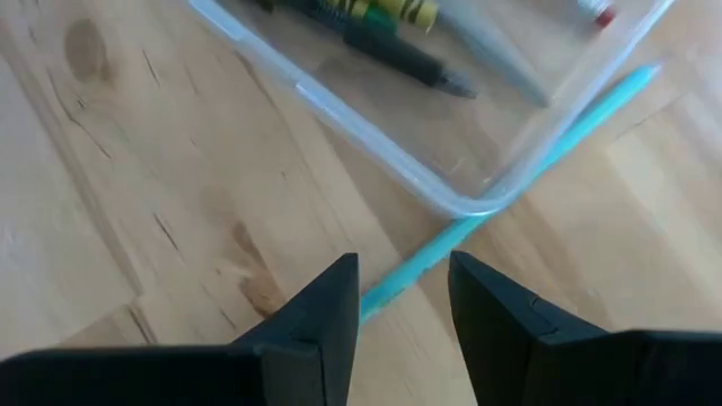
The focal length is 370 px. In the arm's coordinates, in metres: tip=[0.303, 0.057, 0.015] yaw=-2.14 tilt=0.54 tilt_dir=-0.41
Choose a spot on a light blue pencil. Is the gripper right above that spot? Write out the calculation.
Light blue pencil: at (407, 274)
Spot straight below the gripper: (402, 269)
Gap right in the picture ≈ 0.001 m
Gap up in the picture ≈ -0.002 m
Picture right, in the arm's axes = (cos(yaw), sin(yaw)) = (cos(-2.14), sin(-2.14)) = (-0.539, -0.842)
Picture up, in the arm's axes = (-sin(yaw), cos(yaw)) = (0.842, -0.539)
Move = gap right × picture right + gap up × picture up = 0.001 × (-0.539, -0.842) + (-0.002) × (0.842, -0.539) = (-0.002, 0.000) m
New position = tip + move = (0.303, 0.057) + (-0.002, 0.000) = (0.301, 0.057) m
Distance to move = √((-0.002)² + 0.000²) = 0.002 m
Lined up (within 0.02 m)? 0.002 < 0.02, so yes
